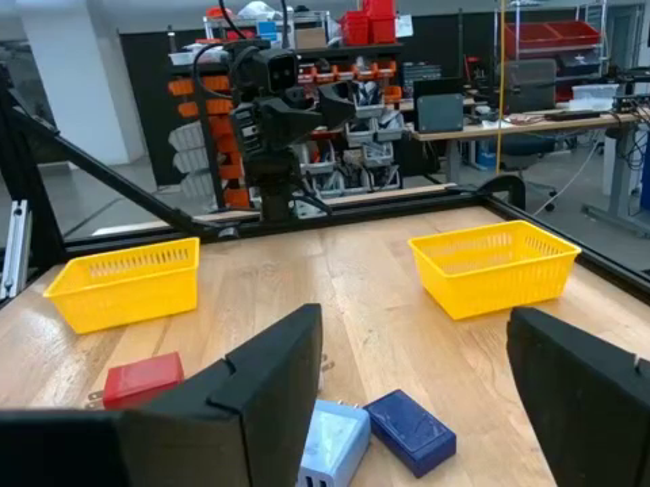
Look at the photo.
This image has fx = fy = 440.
(1) I need to know whether the light blue multi-port charger is less than 36cm from the hand's fingertips.
Solution: Yep.
(2) quick check: the dark blue block at [415, 434] left or right of the tool tip
Solution: Right.
(3) how about the dark blue block at [415, 434], up or down from the tool axis in the gripper cam?
Solution: Down.
